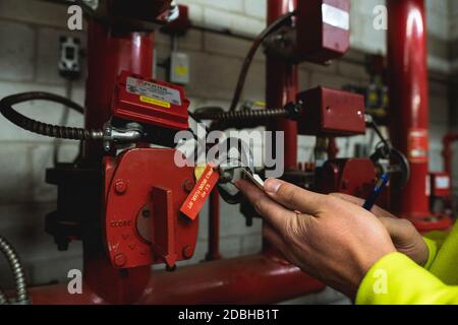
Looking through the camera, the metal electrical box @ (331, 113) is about 115 centimeters away.
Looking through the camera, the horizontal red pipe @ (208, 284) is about 130 centimeters away.
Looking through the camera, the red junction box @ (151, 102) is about 91 centimeters away.
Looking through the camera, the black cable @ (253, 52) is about 129 centimeters away.
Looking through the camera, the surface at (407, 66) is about 186 centimeters away.
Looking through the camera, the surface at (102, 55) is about 107 centimeters away.
